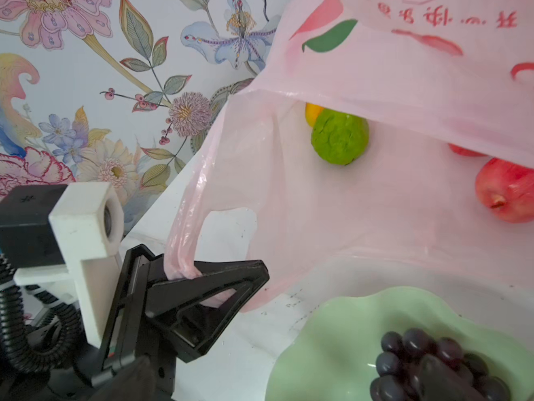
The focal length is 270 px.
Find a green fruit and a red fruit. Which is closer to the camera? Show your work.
Green fruit: at (340, 131), depth ≈ 33.0 cm
Red fruit: at (521, 192), depth ≈ 22.4 cm
Depths: 22.4 < 33.0
Closer to the camera: red fruit
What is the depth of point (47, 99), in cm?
41.9
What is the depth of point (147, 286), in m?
0.19
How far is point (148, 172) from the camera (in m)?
0.57
